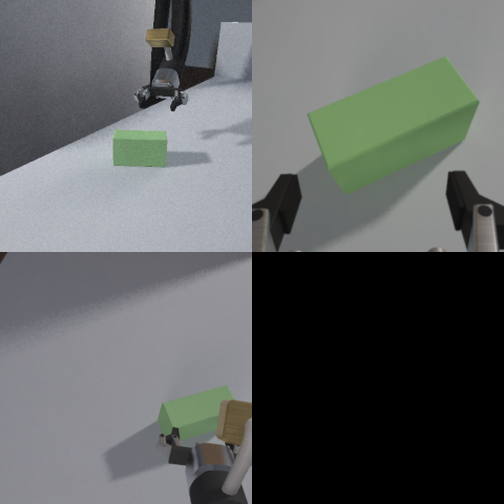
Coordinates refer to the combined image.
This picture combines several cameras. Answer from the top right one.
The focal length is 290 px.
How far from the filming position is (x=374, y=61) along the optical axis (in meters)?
0.28

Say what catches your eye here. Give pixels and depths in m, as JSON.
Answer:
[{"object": "block", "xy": [393, 124], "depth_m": 0.177}]

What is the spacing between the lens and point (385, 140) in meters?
0.17

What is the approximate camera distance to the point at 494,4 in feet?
0.98

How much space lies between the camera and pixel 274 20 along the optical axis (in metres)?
0.32

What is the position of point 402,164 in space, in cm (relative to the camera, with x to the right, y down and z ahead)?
(1.8, 2.9, 21.6)

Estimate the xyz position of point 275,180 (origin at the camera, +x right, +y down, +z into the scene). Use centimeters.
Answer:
(-8.1, 4.2, 23.2)

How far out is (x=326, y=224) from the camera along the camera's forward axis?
0.21 m

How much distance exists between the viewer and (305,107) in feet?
0.86

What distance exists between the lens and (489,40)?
0.909 feet

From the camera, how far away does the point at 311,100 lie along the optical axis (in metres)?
0.26
